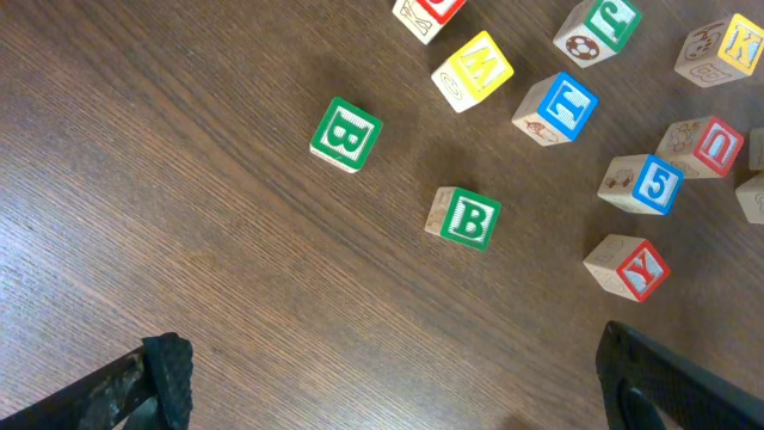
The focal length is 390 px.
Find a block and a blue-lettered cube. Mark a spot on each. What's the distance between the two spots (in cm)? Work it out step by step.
Block: pixel (475, 71), depth: about 21.6 cm
Blue-lettered cube: pixel (642, 180), depth: about 23.9 cm
Difference across the image: about 12.4 cm
Depth difference = 23.9 - 21.6 = 2.3 cm
Total distance = sqrt(difference across the image^2 + depth difference^2) = sqrt(12.4^2 + 2.3^2) = 12.6 cm
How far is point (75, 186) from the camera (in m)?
0.21
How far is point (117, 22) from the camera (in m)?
0.21
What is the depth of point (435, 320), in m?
0.25
